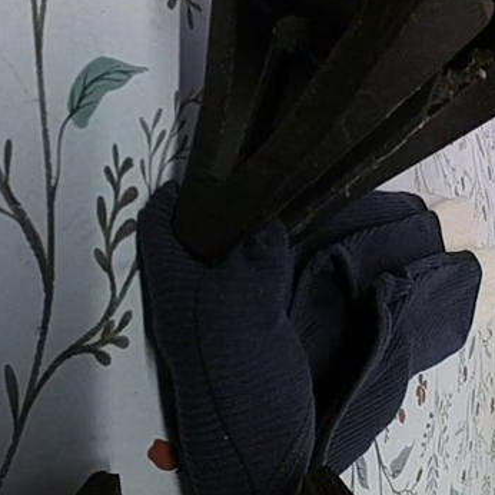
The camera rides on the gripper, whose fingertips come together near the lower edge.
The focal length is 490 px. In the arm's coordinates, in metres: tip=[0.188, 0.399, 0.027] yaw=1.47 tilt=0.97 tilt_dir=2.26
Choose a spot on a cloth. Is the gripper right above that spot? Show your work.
Cloth: at (291, 345)
Where the gripper would land: (194, 485)
Gap right in the image ≈ 0.013 m
Gap up in the image ≈ 0.030 m
Image right, in the arm's axes = (cos(yaw), sin(yaw)) = (cos(1.47), sin(1.47)) = (0.101, 0.995)
Image up, in the arm's axes = (-sin(yaw), cos(yaw)) = (-0.995, 0.101)
Move = gap right · image right + gap up · image up = 0.013 · (0.101, 0.995) + 0.030 · (-0.995, 0.101) = (-0.029, 0.016) m
New position = tip + move = (0.188, 0.399) + (-0.029, 0.016) = (0.159, 0.415) m
Length of the move = √((-0.029)² + 0.016²) = 0.033 m
Lined up (within 0.02 m)? 0.033 ≥ 0.02, so no
